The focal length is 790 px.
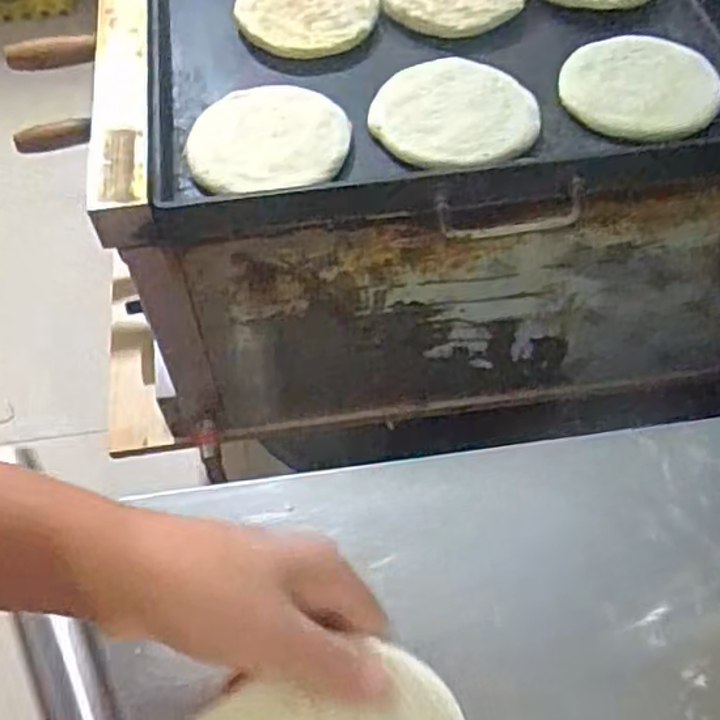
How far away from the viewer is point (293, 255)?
0.61m

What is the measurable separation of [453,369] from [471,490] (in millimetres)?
315

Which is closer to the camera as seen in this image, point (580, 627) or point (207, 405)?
point (580, 627)

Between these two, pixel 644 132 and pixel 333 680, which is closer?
pixel 333 680

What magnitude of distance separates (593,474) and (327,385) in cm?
34.3

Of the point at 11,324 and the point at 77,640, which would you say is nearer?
the point at 77,640

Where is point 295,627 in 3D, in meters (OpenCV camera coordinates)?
(-0.025, 0.103, 0.303)

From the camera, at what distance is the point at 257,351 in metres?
0.70

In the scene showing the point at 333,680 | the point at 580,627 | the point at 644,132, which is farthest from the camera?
the point at 644,132

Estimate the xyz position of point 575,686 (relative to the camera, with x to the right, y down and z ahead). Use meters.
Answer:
(0.114, 0.173, 0.421)

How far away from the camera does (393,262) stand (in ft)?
2.09

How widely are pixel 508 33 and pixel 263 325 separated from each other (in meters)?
0.33

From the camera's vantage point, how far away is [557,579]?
1.485ft

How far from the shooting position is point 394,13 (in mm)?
703

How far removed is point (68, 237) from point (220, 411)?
1.69 metres

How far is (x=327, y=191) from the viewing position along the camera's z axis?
56.1cm

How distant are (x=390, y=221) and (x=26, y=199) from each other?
6.281ft

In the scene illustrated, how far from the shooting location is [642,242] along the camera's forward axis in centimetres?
67.0

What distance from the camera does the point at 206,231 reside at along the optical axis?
0.57 meters

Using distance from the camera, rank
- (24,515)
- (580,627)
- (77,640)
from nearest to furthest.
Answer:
(24,515) < (77,640) < (580,627)

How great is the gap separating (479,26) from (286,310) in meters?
0.31

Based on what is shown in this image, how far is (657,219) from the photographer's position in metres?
0.65

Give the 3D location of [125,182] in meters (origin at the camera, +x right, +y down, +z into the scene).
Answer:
(-0.166, -0.126, 0.561)
